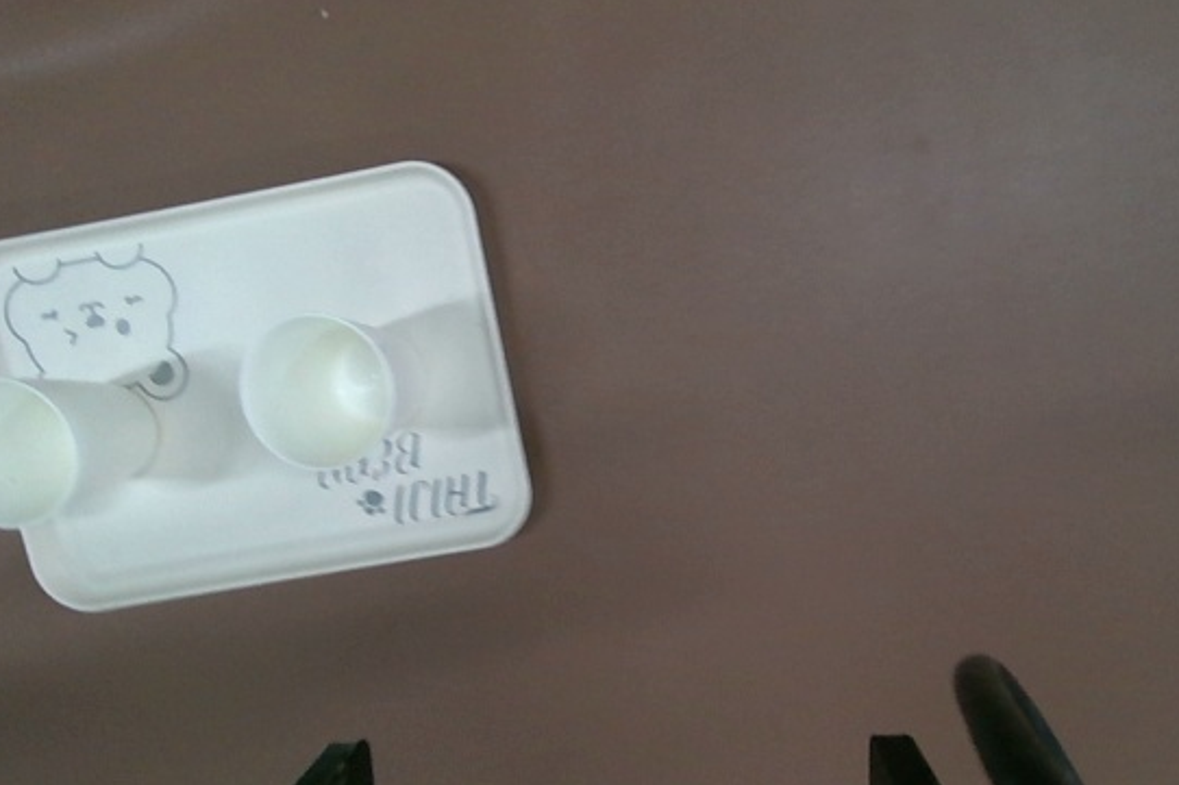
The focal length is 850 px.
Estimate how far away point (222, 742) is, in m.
0.527
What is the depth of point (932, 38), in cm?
45.0
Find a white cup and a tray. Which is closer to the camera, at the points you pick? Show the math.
White cup: at (64, 466), depth ≈ 42.3 cm
Tray: at (151, 303), depth ≈ 48.6 cm
Comparison: 42.3 < 48.6
Answer: white cup
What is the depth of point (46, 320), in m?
0.489
